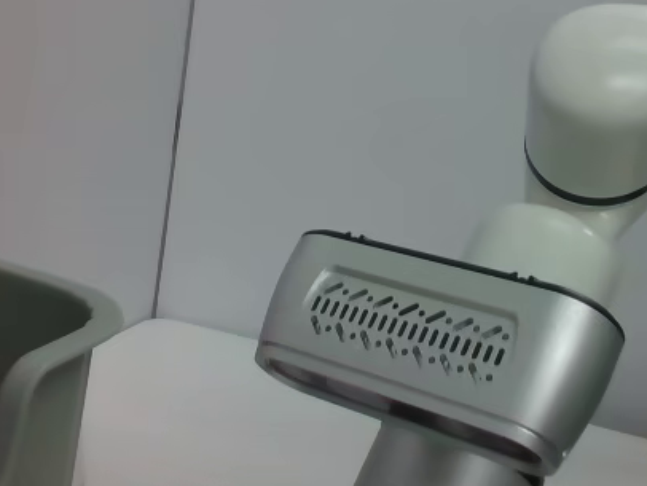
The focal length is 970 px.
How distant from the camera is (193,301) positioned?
2.988 ft

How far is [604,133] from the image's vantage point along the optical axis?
34.5 cm

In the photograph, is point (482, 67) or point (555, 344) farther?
point (482, 67)

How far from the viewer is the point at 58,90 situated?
694mm

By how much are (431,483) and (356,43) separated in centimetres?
57.5

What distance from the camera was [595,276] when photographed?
357 mm

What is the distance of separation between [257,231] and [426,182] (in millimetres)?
162

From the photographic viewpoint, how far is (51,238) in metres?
0.725

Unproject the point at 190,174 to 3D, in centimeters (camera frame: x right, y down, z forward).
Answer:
(-12.2, -6.3, 89.0)

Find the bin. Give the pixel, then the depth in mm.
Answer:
[35, 370], 259 mm

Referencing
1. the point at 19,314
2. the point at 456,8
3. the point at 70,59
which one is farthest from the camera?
the point at 456,8

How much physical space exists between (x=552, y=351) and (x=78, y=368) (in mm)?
142

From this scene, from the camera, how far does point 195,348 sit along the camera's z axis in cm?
85.7

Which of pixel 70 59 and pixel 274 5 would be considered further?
pixel 274 5

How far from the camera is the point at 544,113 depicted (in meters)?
0.356

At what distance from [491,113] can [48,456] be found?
600 millimetres

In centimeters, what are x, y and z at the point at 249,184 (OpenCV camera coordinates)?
(-6.7, -5.4, 87.8)

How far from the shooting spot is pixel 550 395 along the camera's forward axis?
291 mm
